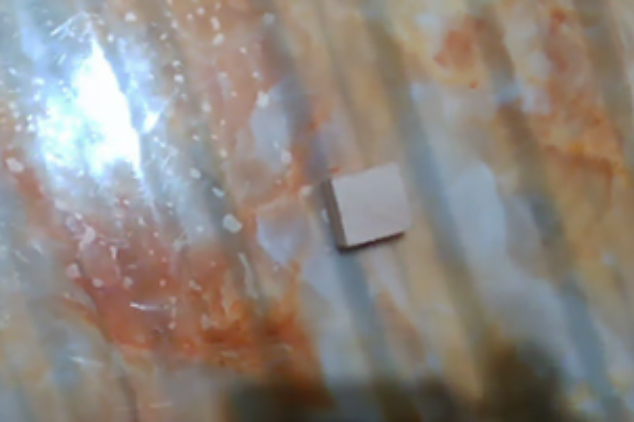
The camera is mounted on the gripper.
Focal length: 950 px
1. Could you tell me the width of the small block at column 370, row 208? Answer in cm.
About 3.1 cm.
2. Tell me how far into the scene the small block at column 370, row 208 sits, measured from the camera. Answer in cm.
Estimated at 39.6 cm.
